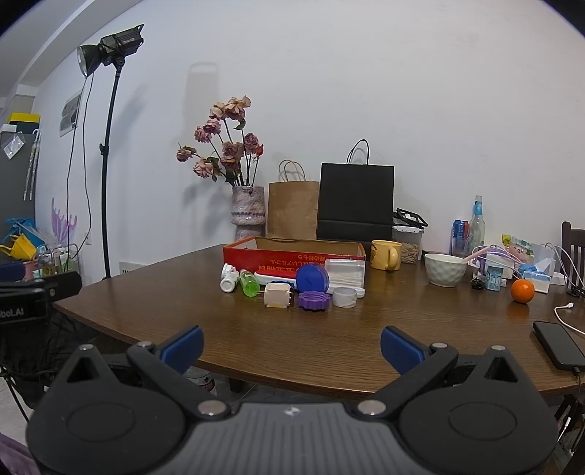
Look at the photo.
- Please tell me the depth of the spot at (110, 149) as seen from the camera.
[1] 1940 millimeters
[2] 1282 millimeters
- 2
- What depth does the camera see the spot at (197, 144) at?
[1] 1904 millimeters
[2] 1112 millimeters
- 2
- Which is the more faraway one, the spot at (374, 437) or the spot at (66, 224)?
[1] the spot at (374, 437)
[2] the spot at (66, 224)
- 2
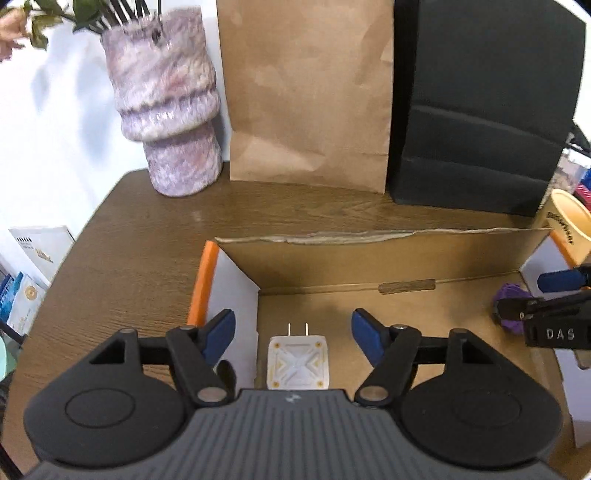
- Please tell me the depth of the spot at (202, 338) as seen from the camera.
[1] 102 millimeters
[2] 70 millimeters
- 1
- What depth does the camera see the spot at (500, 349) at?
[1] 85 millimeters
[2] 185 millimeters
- 2
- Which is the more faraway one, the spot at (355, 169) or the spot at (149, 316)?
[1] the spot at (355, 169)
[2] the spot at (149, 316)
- 1
